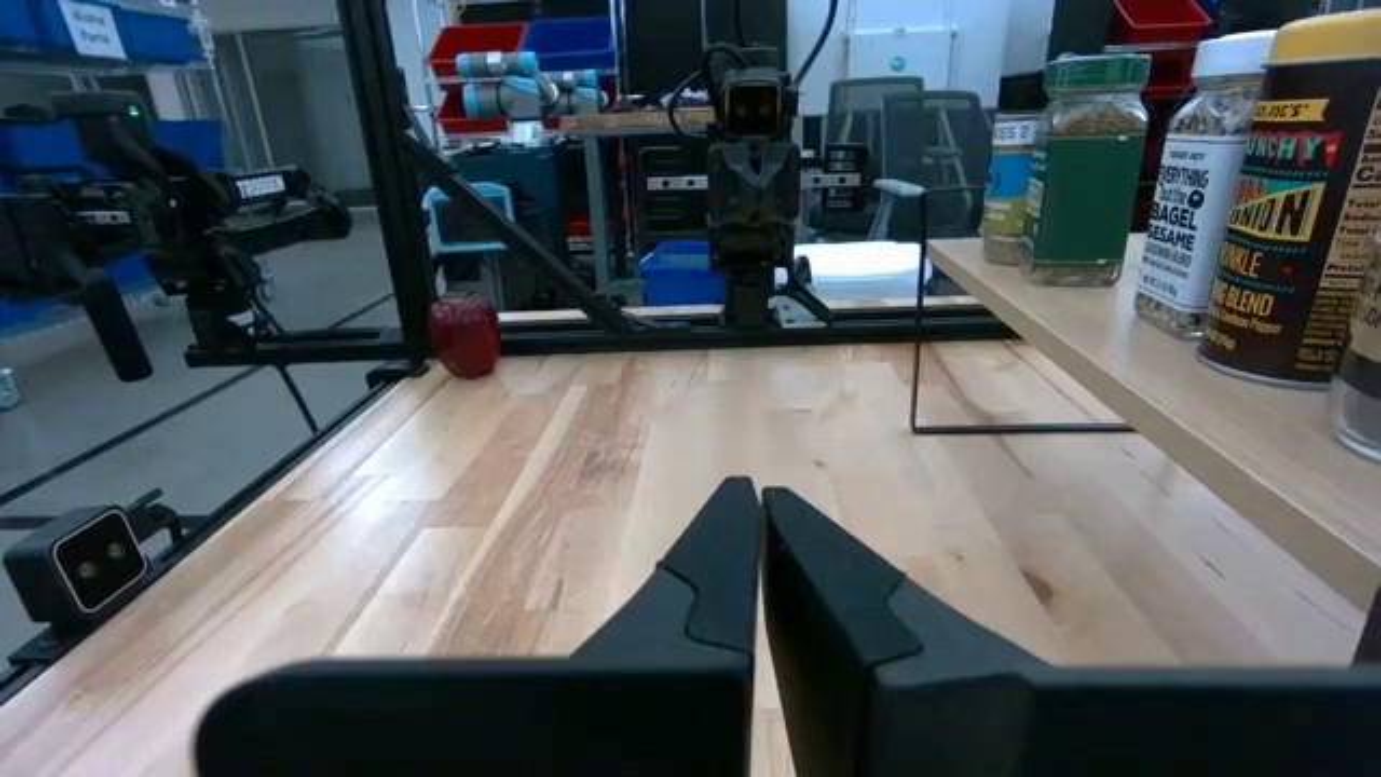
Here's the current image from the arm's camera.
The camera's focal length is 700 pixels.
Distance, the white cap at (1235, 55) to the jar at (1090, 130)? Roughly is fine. 9 cm
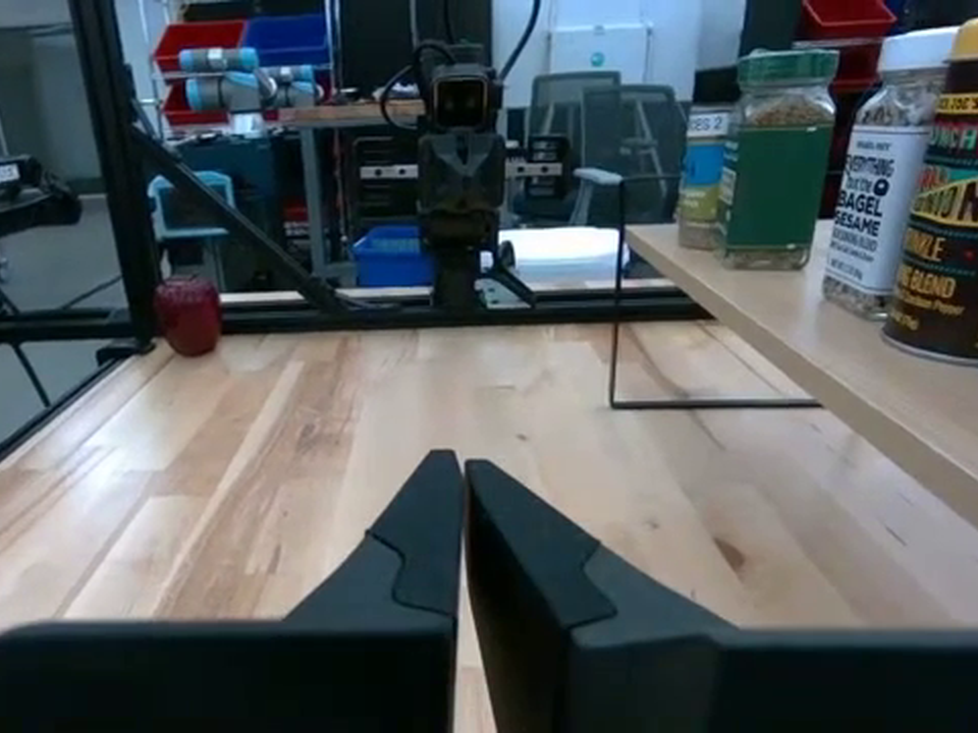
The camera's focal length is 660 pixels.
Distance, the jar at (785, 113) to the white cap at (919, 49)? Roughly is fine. 9 cm
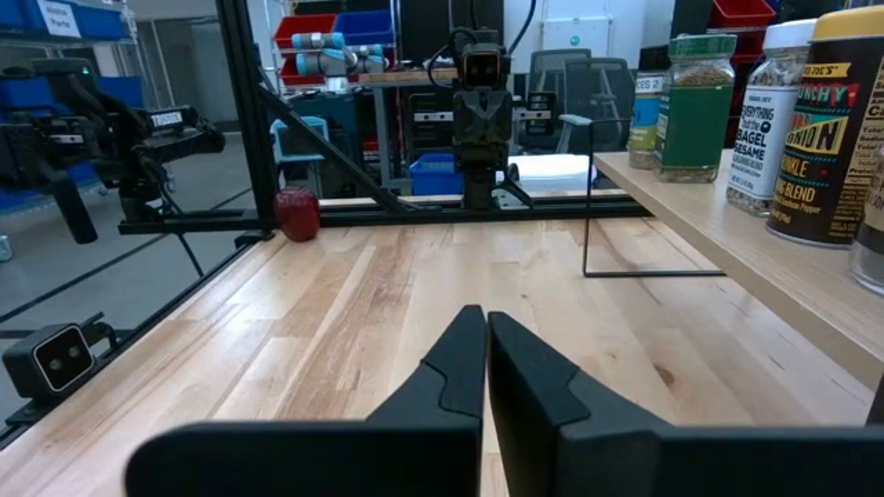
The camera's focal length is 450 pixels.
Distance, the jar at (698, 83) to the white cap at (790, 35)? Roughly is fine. 9 cm
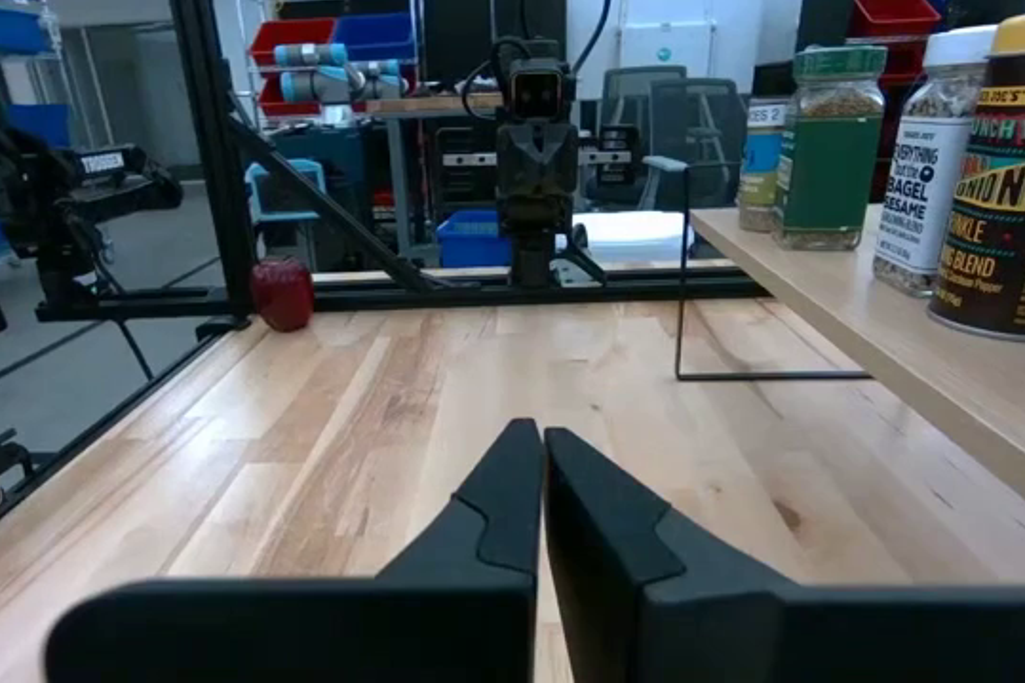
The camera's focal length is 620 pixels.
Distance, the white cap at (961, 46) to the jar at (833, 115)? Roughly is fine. 9 cm
